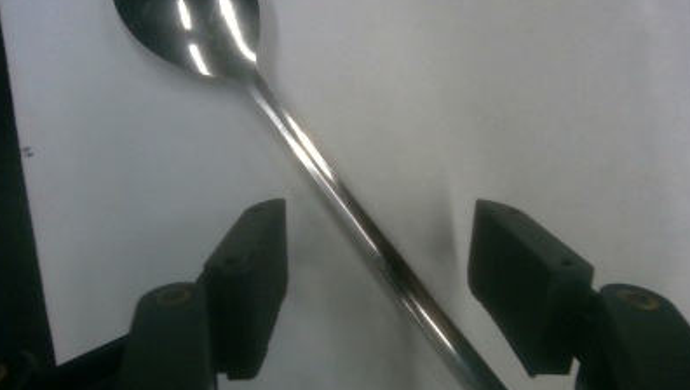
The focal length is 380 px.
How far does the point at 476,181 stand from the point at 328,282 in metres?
0.056

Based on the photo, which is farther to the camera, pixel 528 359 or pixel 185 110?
pixel 185 110

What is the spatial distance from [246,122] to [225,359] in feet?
0.227

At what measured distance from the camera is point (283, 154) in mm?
114

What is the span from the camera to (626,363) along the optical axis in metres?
0.052

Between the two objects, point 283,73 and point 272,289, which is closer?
point 272,289

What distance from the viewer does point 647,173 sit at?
0.124 m

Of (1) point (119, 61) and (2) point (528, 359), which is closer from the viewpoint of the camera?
(2) point (528, 359)

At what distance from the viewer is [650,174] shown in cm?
12.4

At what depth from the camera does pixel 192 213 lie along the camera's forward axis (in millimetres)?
112

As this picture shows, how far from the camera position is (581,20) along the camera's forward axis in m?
0.121

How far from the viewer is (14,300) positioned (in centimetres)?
10.9

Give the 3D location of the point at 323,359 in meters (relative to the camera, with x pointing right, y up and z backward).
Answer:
(-0.007, -0.051, -0.117)

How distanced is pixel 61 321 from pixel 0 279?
0.021m

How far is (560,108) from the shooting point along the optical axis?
0.398 feet

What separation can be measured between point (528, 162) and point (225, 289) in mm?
101

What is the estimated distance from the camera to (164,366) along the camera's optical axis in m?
0.049

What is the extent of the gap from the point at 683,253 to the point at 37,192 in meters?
0.204

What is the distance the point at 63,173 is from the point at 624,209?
0.175 meters

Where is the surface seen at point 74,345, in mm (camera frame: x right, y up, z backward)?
(-80, -45, -110)

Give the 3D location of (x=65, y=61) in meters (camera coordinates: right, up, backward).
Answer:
(-0.080, 0.038, -0.109)
